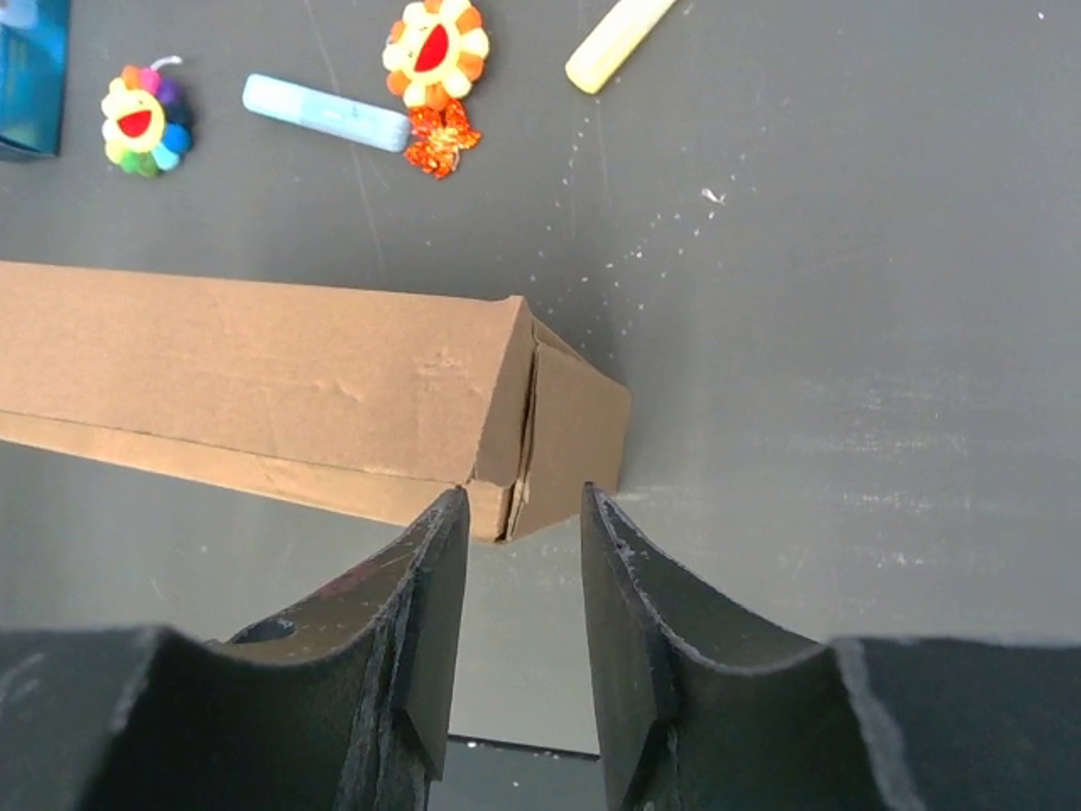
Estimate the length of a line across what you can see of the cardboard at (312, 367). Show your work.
Physical span ≈ 7.0 cm
Edges: (303, 503), (318, 287)
Span in the image = √((318 - 303)² + (503 - 287)²) = 217 px
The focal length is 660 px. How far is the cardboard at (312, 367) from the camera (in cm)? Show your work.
Distance = focal length × physical span / span in the image = 660 × 7.0 / 217 = 21.3 cm
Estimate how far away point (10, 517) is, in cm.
50.2
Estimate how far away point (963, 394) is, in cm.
32.3
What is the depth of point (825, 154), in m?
0.343
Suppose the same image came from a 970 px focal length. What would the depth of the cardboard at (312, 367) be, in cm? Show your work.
Distance = focal length × physical span / span in the image = 970 × 7.0 / 217 = 31.3 cm
